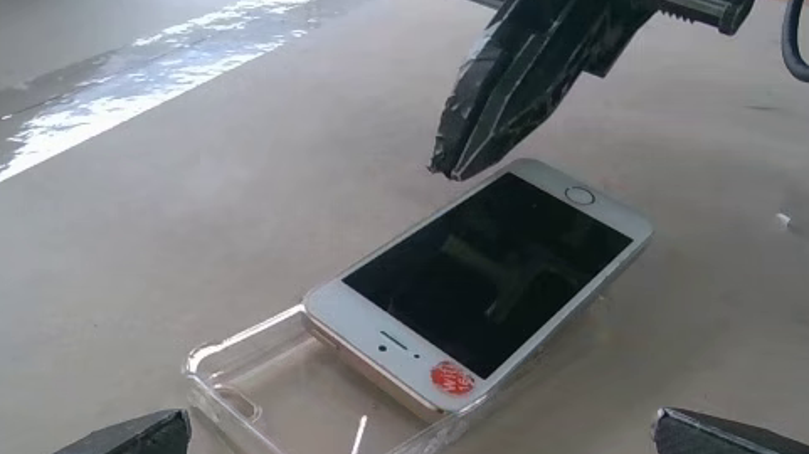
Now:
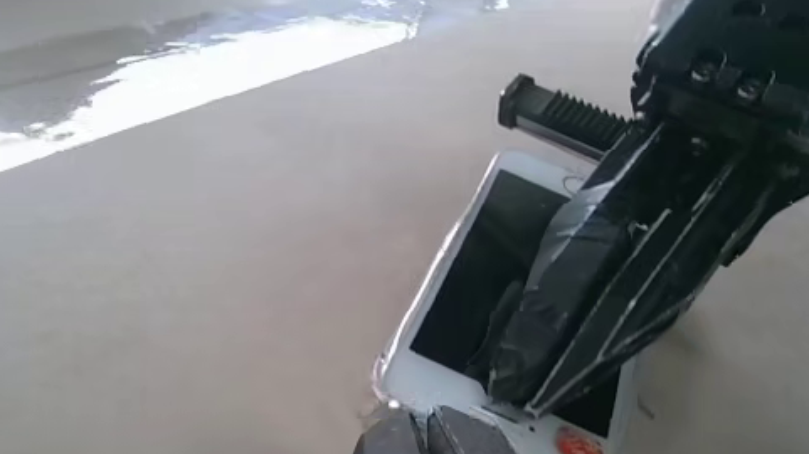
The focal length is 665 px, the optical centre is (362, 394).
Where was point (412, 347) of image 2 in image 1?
moved
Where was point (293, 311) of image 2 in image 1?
[166, 304]
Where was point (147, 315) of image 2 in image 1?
[38, 329]
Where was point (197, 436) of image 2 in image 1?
[91, 416]
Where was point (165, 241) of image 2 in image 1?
[48, 267]
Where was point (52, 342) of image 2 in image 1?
out of view
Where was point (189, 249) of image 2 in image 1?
[69, 270]
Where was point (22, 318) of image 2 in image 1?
out of view
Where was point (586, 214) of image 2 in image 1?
moved
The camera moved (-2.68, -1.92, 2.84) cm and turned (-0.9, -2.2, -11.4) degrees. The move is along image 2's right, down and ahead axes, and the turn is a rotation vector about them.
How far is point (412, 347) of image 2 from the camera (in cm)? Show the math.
In image 1: it moved, so can't triangulate
Depth ≈ 15.8 cm
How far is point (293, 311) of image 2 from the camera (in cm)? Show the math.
In image 1: (166, 304)
Lens distortion: small
Corrected for the turn = (166, 304) rotated by (0.9, 2.2, 11.4) degrees = (215, 260)
Parallax in x = 215 − 293 = -78 px
Pixels from centre = 215 − 362 = -147 px
Depth = (focal length × move right − pixels from centre × move ahead) ÷ parallax = (665 × (-2.68) − (-147) × 2.84) ÷ (-78) = (-1782.2 − (-417.48)) ÷ (-78) = -1364.72 ÷ (-78) = 17.5 cm
